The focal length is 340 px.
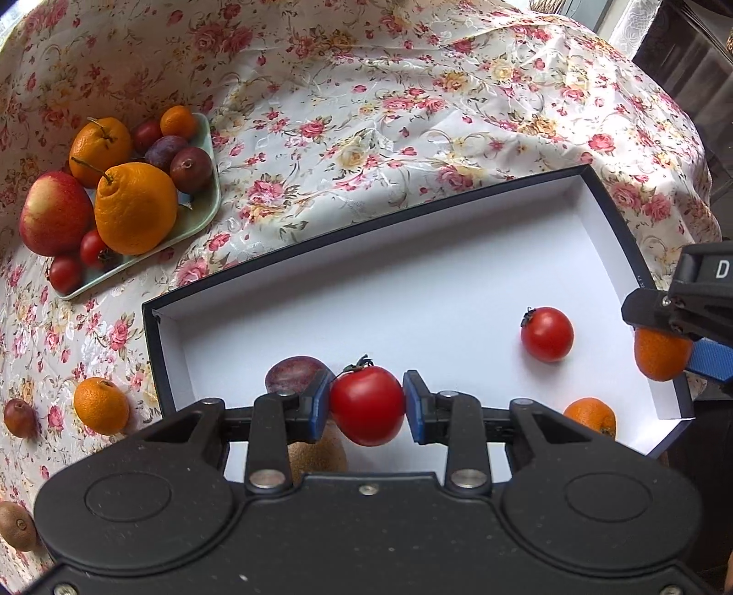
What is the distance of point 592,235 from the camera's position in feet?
0.749

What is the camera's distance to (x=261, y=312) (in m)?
0.213

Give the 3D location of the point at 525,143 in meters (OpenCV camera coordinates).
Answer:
(0.128, -0.128, 0.241)

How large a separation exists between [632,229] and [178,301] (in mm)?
366

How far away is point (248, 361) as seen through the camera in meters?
0.204

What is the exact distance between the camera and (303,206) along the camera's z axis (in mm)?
225

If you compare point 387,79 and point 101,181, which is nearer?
point 101,181

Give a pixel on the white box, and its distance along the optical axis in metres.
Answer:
(412, 284), 0.220 metres

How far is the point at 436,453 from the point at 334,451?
6.7 centimetres

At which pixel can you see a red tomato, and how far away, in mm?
[368, 408], 129 mm

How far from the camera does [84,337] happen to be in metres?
0.206

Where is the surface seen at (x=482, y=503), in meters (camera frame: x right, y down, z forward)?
(0.021, 0.038, 0.052)

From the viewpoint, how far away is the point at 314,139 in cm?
26.3

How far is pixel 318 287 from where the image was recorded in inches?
8.58

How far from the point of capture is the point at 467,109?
10.89 inches

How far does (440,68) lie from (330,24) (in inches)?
4.88

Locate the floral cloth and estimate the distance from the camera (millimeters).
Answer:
[367,115], 273 millimeters

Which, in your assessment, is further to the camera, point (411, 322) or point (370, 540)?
point (411, 322)

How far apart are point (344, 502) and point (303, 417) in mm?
48

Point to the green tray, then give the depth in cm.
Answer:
(202, 215), 23.7 cm

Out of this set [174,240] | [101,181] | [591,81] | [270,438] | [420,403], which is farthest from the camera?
[591,81]
